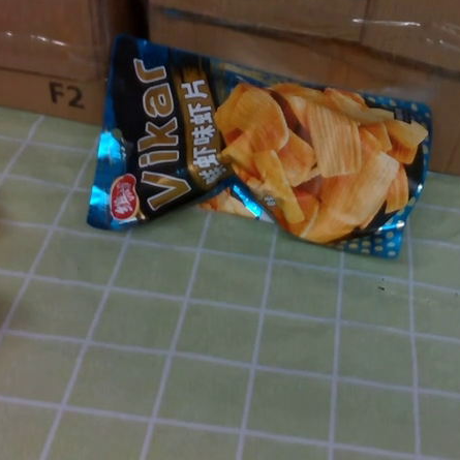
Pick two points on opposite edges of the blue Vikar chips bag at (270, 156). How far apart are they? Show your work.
Actual span ≈ 21.8 cm
Edge pixels: (104, 130), (424, 181)
Apparent span = √((424 - 104)² + (181 - 130)²) = 324 px
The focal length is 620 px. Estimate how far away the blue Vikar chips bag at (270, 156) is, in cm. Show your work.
Distance from the camera = focal length × actual span / apparent span = 620 × 21.8 / 324 = 41.7 cm
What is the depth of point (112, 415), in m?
0.34
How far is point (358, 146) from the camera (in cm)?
41.0
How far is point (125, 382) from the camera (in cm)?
34.9
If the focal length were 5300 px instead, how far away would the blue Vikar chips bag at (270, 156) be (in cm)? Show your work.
Distance from the camera = focal length × actual span / apparent span = 5300 × 21.8 / 324 = 356.6 cm
